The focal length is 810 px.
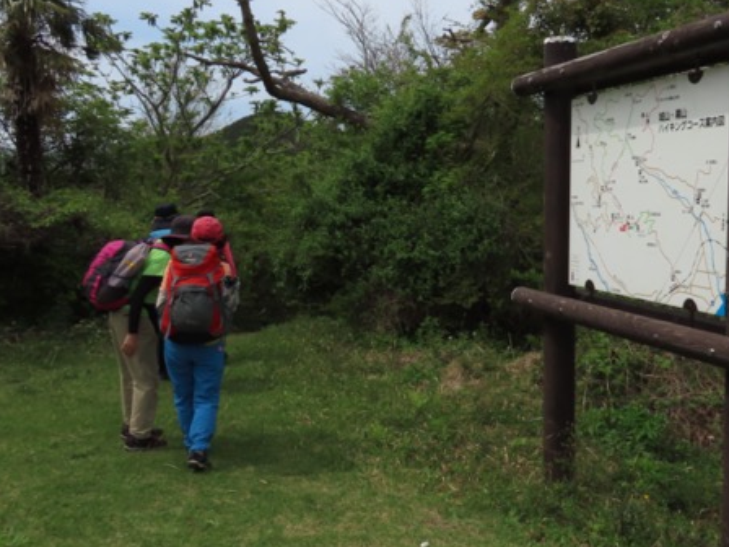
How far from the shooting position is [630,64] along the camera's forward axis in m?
4.02

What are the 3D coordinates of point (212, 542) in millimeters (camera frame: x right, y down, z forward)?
(-802, 1445, 4506)

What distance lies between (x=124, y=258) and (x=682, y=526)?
164 inches

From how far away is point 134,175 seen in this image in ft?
47.4

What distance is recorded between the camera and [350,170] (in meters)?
11.1

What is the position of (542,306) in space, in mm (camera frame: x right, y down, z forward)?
(1117, 209, 4958)

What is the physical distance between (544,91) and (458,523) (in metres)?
2.71

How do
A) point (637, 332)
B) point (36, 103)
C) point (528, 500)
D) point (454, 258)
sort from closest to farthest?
point (637, 332)
point (528, 500)
point (454, 258)
point (36, 103)

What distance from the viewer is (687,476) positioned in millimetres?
5051

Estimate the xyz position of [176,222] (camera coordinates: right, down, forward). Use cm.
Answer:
(-128, -36, 580)

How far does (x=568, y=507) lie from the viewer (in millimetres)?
4679

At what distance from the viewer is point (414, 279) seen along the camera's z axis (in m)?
9.84

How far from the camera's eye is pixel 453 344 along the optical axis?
30.2 ft

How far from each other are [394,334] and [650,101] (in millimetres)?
6184

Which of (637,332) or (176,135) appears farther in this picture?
(176,135)

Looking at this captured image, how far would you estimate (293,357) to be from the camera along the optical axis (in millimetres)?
9538

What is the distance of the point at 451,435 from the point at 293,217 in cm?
596

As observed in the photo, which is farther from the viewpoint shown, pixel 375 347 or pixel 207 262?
pixel 375 347

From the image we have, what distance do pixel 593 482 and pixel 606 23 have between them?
7107 millimetres

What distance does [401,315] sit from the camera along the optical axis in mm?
9988

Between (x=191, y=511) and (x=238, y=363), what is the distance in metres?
4.60

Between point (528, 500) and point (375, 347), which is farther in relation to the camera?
point (375, 347)

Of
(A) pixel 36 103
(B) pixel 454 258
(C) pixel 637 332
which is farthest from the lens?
(A) pixel 36 103
